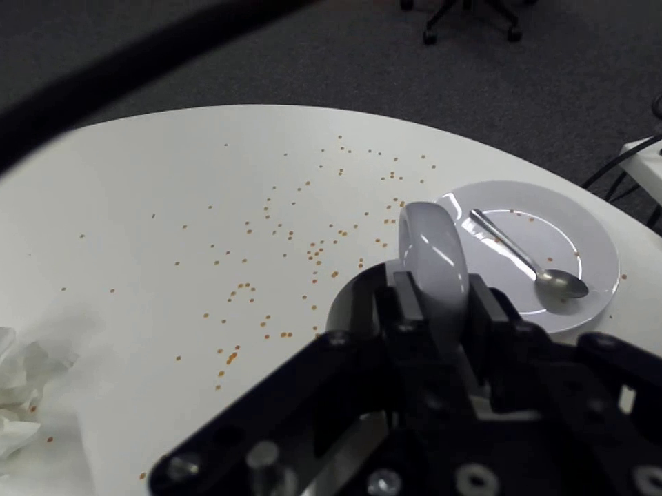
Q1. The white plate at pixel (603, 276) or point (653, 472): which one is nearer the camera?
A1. point (653, 472)

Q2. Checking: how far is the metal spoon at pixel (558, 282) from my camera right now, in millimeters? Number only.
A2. 418

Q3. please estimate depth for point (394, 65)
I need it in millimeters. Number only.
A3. 2097

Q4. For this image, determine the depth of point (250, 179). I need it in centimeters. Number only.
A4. 57.7

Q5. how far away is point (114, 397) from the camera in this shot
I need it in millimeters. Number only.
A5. 413

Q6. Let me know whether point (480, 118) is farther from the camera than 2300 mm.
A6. no

